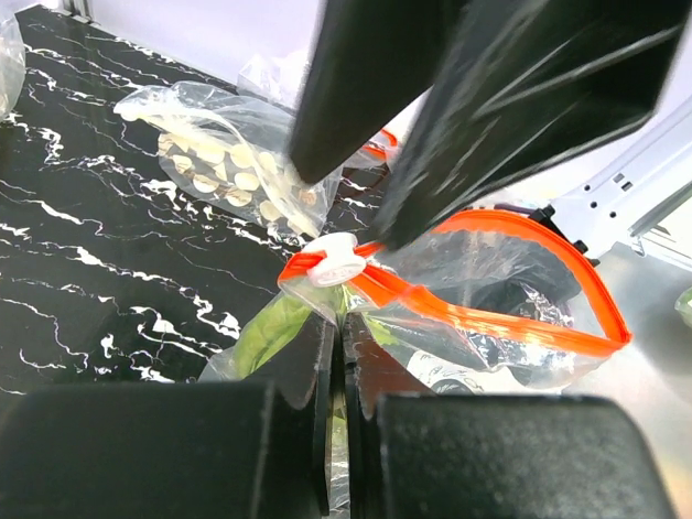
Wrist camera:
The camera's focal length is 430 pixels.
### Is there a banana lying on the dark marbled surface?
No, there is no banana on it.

### How far back from the lens is the white slider seen at <332, 263>?
116 mm

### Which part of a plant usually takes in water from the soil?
The roots usually take in water from the soil.

### Estimate how far the white slider seen at <332, 263> lies from point <494, 32> in the physical scene.
65 mm

### Which of point <97, 90> and point <444, 175> is the camera farther from?
point <97, 90>

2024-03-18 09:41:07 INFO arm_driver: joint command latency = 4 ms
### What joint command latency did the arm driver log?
The logged joint command latency was 4 ms.

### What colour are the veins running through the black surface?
The veins are white.

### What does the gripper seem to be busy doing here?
Handling a clear zip bag

